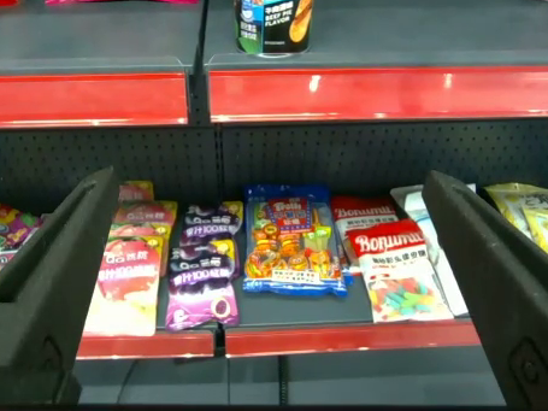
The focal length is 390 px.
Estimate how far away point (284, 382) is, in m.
0.902
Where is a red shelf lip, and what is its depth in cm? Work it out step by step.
Pixel: (463, 92)
Edges: (419, 67), (420, 118)
Size in the image = √((420 − 419)² + (118 − 67)²) = 51 px
True size ≈ 3.9 cm
Depth = focal length × true size ÷ size in the image = 390 × 3.9 ÷ 51 = 29.8 cm
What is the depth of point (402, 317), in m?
0.592
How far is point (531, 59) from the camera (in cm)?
30.8
